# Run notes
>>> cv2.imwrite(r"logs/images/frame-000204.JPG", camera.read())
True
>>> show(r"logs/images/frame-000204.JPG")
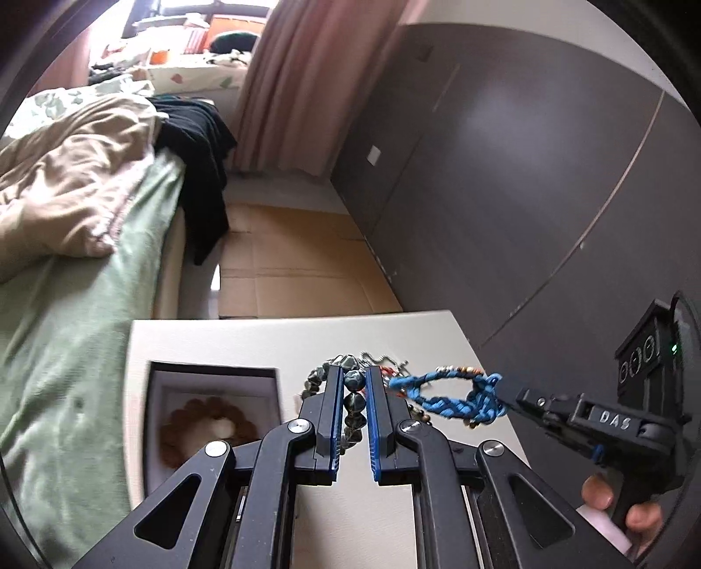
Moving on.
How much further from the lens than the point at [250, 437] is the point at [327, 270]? 87.8cm.
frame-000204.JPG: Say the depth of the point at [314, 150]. 139.1cm.
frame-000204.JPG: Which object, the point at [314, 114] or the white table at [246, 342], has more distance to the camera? The point at [314, 114].
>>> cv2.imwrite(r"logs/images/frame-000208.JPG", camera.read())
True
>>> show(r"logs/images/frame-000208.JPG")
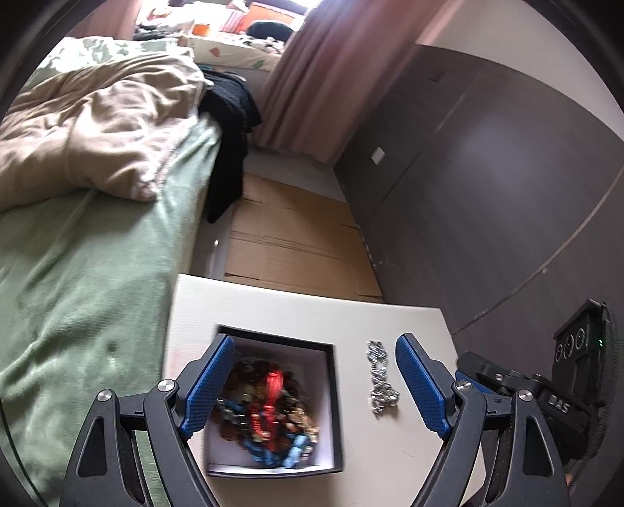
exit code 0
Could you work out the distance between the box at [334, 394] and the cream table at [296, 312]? 12.0cm.
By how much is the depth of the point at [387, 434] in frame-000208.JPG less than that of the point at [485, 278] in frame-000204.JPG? 49.4cm.
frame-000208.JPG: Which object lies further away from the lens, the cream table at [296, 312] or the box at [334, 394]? The cream table.
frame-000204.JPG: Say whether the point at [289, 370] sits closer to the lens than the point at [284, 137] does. Yes.
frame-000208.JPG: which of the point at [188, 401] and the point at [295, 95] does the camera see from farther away The point at [295, 95].
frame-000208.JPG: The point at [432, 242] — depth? 84.7cm.
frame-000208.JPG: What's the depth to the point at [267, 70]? 103.6cm.
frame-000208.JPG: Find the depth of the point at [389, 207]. 110.3cm.
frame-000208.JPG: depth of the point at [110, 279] 18.7cm.
